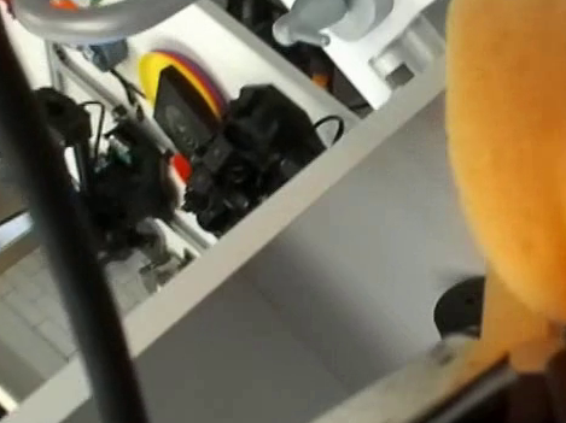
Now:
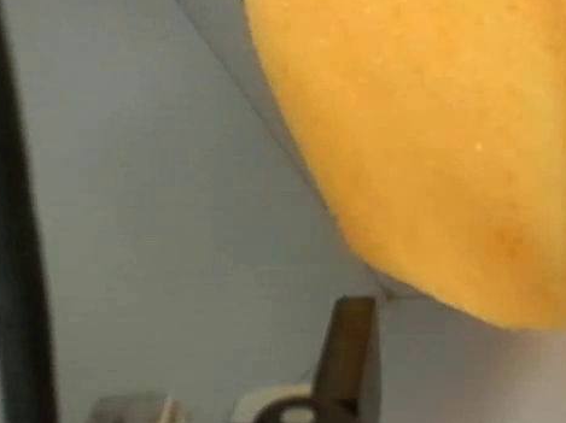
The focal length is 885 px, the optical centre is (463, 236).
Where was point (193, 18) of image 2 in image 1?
[319, 354]
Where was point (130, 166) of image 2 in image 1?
out of view
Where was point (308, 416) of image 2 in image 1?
on the gripper
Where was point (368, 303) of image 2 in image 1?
on the gripper
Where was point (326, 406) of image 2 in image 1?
on the gripper
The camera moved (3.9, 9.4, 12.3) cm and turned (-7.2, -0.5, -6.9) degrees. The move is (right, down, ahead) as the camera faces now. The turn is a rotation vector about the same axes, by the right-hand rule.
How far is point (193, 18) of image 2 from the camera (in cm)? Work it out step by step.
Same point in image 1: (319, 354)
Lens distortion: small
With the camera's turn undone = (319, 354) rotated by (7.2, 0.5, 6.9) degrees = (322, 225)
Shift in y = 225 - 18 = 207 px
Pixels from centre = 225 - 236 = -11 px
Depth = (focal length · move down - pixels from centre · move ahead) / shift = (885 · 9.4 - (-11) · 12.3) / 207 = (8319 - (-135.3)) / 207 = 8454.3 / 207 = 40.8 cm
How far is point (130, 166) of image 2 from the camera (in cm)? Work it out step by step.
Same point in image 1: out of view, so can't triangulate
Estimated depth ≈ 38.8 cm
